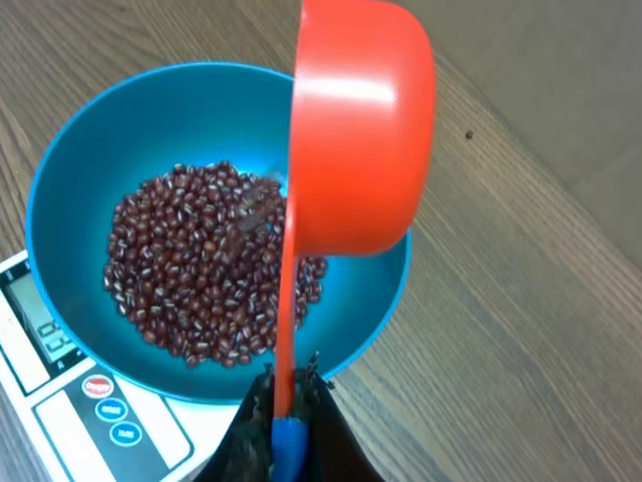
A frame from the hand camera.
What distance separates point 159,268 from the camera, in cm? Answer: Around 22.4 cm
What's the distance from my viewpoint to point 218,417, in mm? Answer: Around 228 mm
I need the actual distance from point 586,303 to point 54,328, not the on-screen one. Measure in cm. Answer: Around 37.7 cm
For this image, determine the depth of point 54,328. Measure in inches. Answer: Around 9.1 in
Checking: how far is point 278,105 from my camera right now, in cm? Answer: Around 24.1 cm
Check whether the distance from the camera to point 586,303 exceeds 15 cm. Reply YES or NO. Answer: YES
